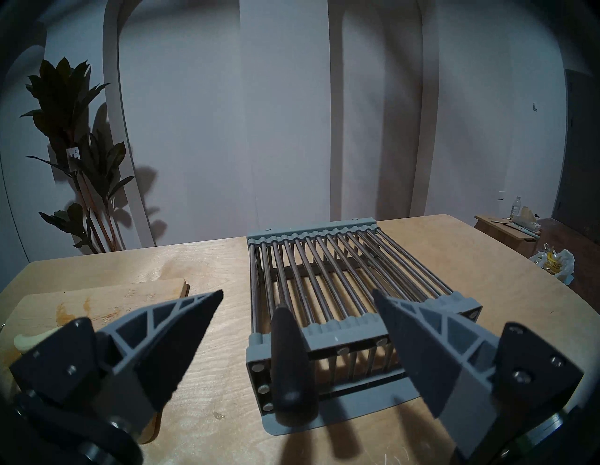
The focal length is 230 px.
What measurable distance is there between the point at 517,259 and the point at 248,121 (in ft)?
4.383

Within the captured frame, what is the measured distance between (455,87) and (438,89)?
160mm

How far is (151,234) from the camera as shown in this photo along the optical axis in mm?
1557

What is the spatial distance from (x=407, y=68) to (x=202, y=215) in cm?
183.3

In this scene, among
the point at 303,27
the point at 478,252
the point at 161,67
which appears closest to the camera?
the point at 478,252

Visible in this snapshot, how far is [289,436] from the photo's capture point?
177 mm

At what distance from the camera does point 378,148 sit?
5.511ft

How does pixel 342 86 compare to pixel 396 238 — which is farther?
pixel 342 86

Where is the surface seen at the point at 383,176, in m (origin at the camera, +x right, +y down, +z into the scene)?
(0.658, -0.439, 1.781)

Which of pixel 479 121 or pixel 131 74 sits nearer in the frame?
pixel 131 74

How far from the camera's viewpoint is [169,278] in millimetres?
400

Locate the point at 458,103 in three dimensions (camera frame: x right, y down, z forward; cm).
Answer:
(114.9, -93.7, 146.1)

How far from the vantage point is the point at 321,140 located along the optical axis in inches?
54.84

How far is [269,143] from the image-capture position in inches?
52.79

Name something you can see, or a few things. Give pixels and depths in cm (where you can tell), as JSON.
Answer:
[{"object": "grey metal-rod drying rack", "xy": [327, 269]}, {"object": "black tapered handle", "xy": [290, 363], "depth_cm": 10.8}]

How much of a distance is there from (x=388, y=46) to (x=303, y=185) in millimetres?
1163

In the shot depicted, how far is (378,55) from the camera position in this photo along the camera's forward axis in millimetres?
1417

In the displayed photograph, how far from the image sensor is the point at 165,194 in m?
1.508
